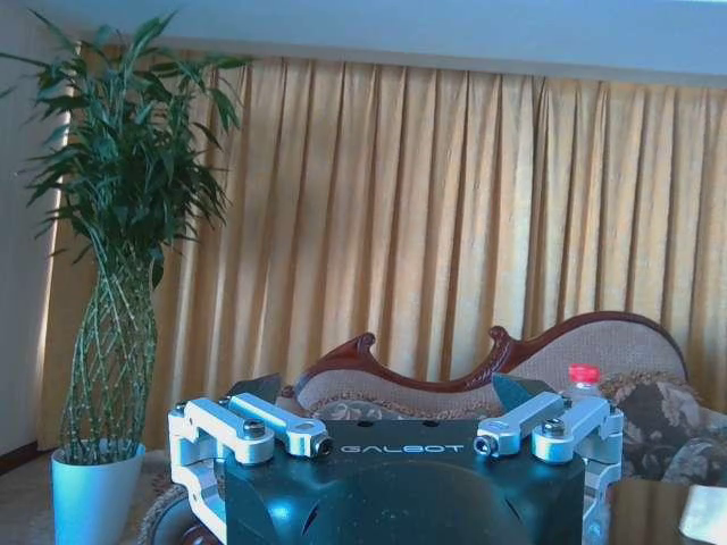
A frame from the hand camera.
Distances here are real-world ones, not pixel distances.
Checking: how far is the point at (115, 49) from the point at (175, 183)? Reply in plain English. It's about 1.3m.
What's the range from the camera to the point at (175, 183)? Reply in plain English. I'd estimate 1.8m.
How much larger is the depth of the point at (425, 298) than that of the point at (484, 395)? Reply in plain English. Roughly 0.6m.
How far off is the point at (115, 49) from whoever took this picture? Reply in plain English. 2.4m, roughly.
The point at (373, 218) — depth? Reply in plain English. 2.5m or so.
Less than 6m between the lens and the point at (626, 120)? yes
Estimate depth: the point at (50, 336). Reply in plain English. 2.4m or so.
